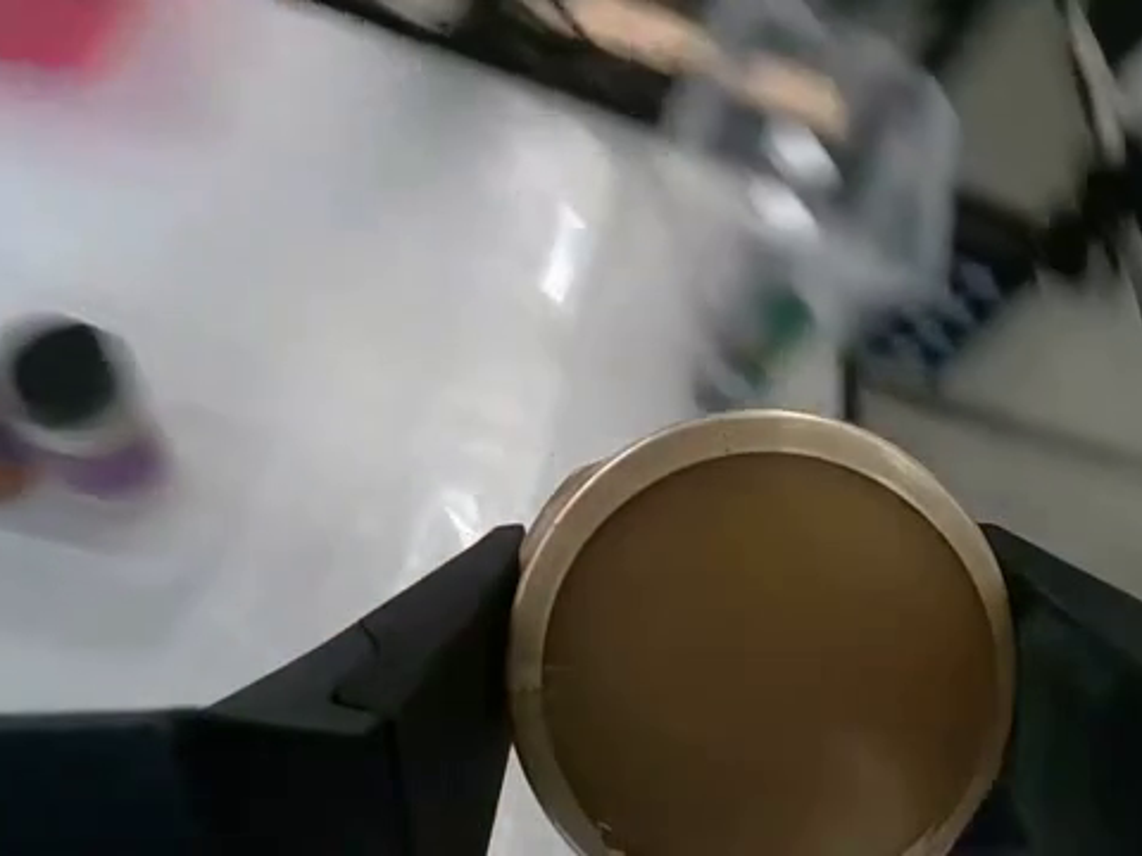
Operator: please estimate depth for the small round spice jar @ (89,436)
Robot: 33.4 cm
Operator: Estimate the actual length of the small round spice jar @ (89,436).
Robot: 9.0 cm
